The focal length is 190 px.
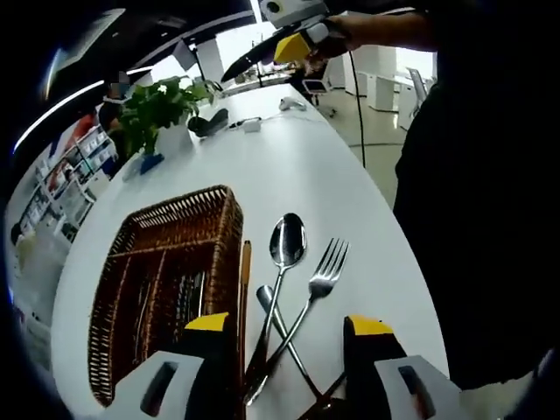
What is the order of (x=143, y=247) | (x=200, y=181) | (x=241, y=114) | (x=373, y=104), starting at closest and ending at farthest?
(x=143, y=247) < (x=200, y=181) < (x=241, y=114) < (x=373, y=104)

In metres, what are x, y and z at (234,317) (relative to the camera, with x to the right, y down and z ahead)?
(-0.059, 0.094, 0.170)

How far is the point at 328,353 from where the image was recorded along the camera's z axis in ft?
0.47

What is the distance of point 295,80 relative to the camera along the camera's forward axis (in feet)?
7.07

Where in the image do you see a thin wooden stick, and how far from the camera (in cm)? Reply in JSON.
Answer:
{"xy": [245, 280], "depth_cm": 20.4}

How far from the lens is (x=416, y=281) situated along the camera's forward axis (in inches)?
6.72

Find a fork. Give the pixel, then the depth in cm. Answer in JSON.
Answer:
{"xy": [317, 289], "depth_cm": 18.8}

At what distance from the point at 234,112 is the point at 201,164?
21.25 inches

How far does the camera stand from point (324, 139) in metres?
0.40

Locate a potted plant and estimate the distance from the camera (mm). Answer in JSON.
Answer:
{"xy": [162, 110], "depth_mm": 377}

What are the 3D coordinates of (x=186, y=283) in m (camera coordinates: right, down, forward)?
(-0.133, 0.073, 0.202)

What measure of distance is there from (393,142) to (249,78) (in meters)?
2.84

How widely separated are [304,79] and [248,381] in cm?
292.0

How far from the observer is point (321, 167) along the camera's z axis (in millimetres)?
328

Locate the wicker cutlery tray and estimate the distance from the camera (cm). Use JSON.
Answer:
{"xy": [167, 289], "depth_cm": 17.8}

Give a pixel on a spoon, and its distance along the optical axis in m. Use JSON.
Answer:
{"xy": [282, 262], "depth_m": 0.211}

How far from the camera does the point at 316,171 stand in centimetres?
32.3

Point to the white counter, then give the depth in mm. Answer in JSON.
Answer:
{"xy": [349, 202], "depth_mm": 262}

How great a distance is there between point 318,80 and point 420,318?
273.5 cm

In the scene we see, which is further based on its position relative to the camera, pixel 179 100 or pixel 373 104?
pixel 373 104

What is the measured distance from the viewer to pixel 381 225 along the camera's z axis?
0.747ft

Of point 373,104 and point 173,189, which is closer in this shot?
point 173,189

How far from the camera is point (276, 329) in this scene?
0.17m
